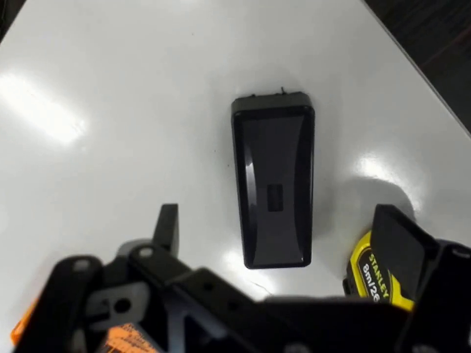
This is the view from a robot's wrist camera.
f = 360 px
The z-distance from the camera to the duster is 22.9 centimetres.
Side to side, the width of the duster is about 4.7 centimetres.
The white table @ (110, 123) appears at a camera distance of 24.7 centimetres.
